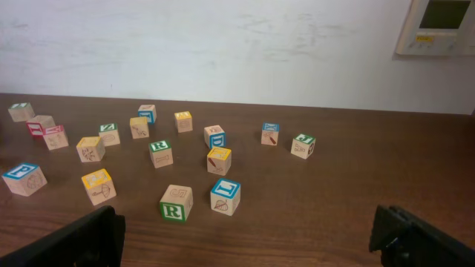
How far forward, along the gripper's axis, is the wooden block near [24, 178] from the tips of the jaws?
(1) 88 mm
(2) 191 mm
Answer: (2) 191 mm
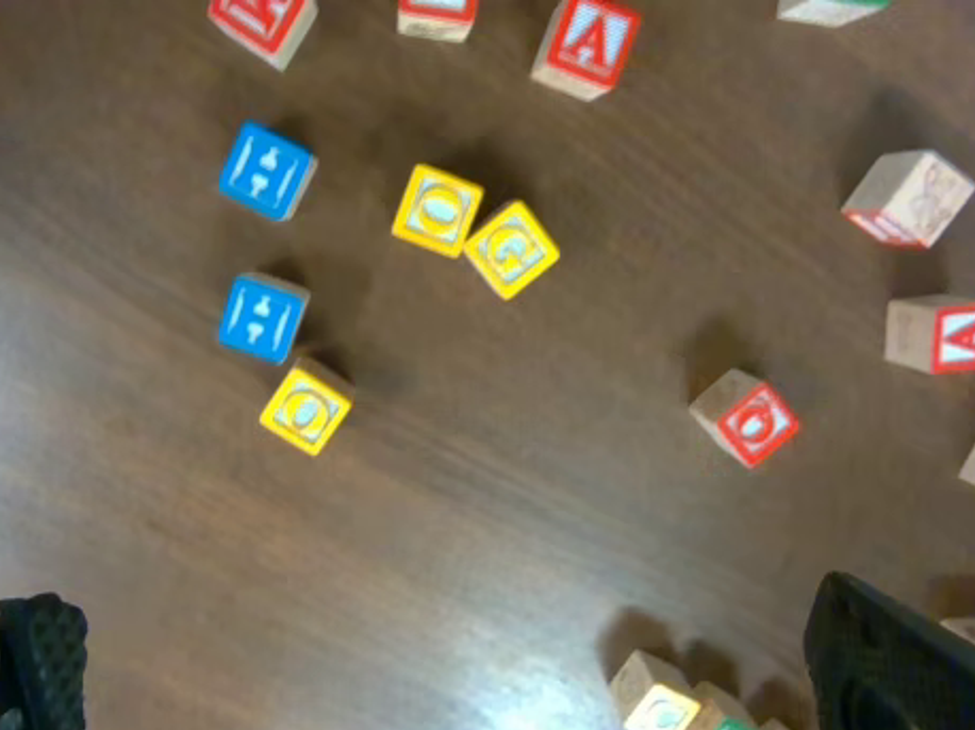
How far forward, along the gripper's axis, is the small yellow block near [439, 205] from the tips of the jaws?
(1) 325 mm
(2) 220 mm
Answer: (2) 220 mm
